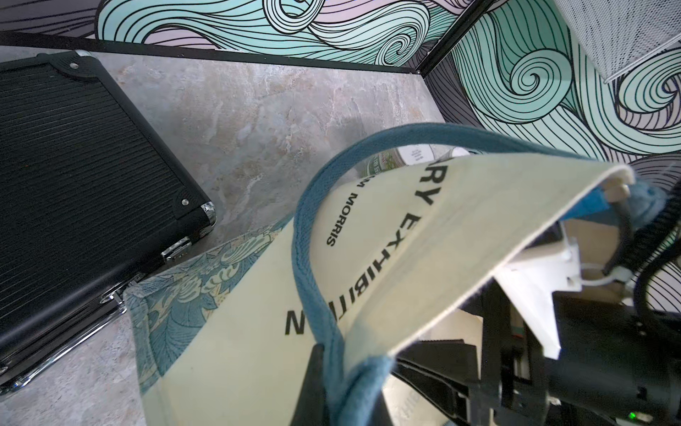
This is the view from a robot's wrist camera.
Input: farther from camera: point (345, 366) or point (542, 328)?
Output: Measured from the camera, the farther of point (345, 366) and point (542, 328) is point (542, 328).
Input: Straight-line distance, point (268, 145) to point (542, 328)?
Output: The distance separating point (268, 145) and point (542, 328) is roughly 0.378 m.
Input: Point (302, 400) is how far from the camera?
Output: Along the camera's viewing axis, point (302, 400) is 0.065 m out.
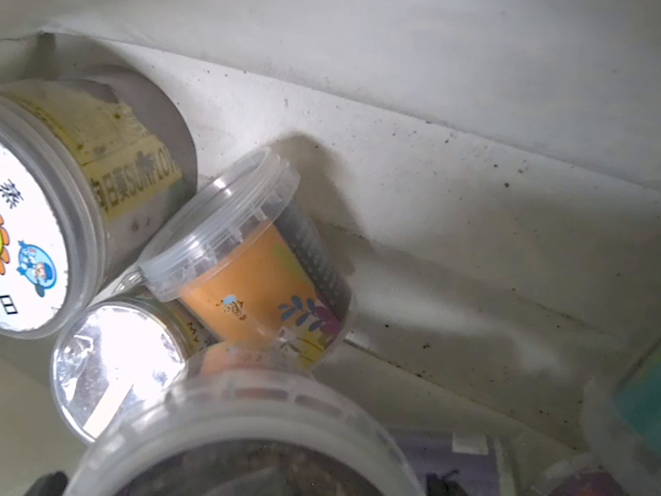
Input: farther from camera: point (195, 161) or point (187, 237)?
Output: Measured from the camera, the farther of point (195, 161) and point (187, 237) is point (195, 161).
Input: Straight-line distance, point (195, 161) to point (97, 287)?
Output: The distance separating point (195, 161) and point (97, 287) is roughly 0.060 m.
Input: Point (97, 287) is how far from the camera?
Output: Along the camera's viewing axis, point (97, 287) is 0.149 m out.
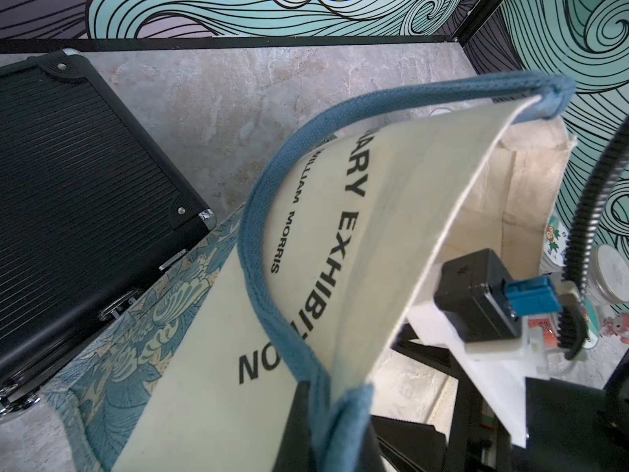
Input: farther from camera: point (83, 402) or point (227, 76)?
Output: Measured from the camera, the farther of point (83, 402) and point (227, 76) is point (227, 76).
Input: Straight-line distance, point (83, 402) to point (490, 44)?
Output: The distance separating point (83, 402) and point (490, 44) is roughly 0.900 m.
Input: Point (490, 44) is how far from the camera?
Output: Along the camera's viewing axis, point (490, 44) is 0.622 m out.
